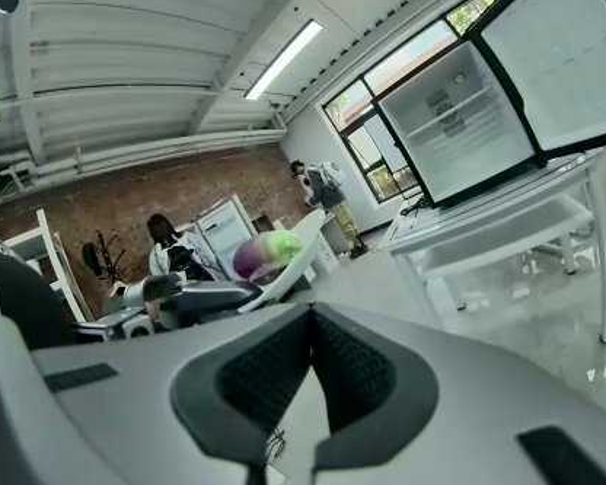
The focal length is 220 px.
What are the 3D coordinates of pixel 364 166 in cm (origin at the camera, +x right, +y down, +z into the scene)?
(113.1, -136.2, 373.4)

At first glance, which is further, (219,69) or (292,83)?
(292,83)

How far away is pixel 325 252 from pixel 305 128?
7.821 ft

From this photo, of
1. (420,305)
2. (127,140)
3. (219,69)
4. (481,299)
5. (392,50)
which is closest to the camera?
(420,305)

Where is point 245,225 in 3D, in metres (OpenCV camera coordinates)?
(-0.546, -0.157, 2.057)

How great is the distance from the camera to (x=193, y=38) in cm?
140.2

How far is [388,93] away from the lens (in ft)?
2.06

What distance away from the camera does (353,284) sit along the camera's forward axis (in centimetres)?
259.2

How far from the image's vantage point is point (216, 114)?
2.81 metres

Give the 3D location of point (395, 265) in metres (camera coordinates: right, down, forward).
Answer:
(1.045, 0.289, 2.411)

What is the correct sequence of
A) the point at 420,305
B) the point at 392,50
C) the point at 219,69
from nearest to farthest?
1. the point at 420,305
2. the point at 219,69
3. the point at 392,50

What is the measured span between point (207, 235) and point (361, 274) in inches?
72.17

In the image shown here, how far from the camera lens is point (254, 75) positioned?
2377 mm

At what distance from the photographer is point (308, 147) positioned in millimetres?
3974

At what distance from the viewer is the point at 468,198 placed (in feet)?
2.18

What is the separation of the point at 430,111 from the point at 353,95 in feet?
10.89

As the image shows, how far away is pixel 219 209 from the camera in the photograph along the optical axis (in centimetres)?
203.5

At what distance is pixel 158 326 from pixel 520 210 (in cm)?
84.9

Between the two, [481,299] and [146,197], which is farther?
[146,197]

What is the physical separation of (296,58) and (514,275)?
344.1 cm

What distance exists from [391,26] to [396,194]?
2.79 meters

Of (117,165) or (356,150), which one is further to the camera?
(356,150)

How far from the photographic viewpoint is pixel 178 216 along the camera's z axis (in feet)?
8.47
